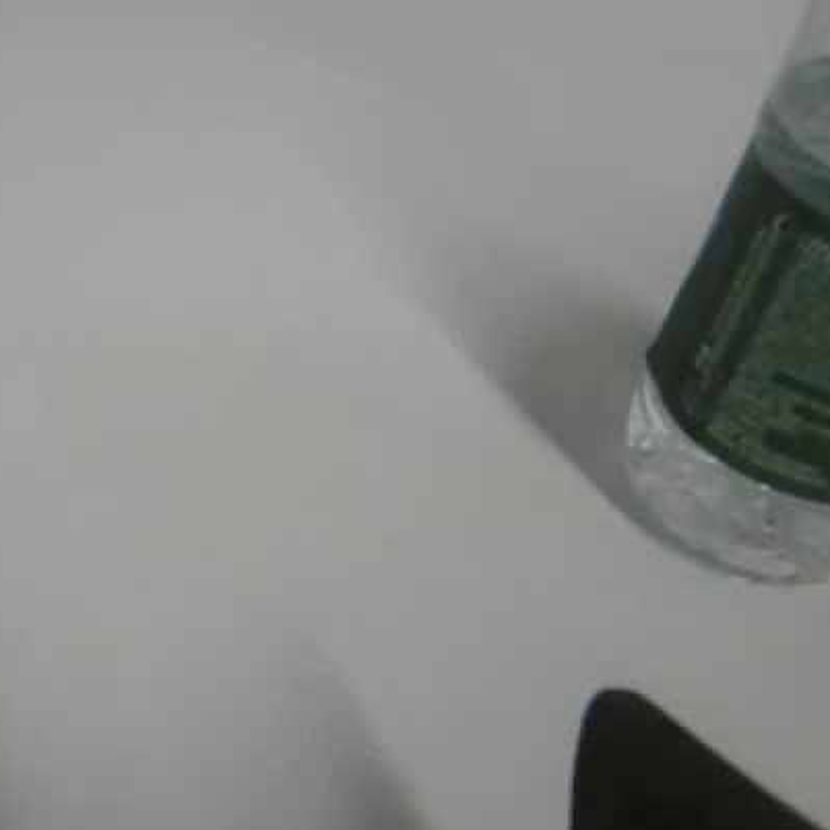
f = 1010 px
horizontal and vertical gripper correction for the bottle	8.9 cm right; 2.8 cm up
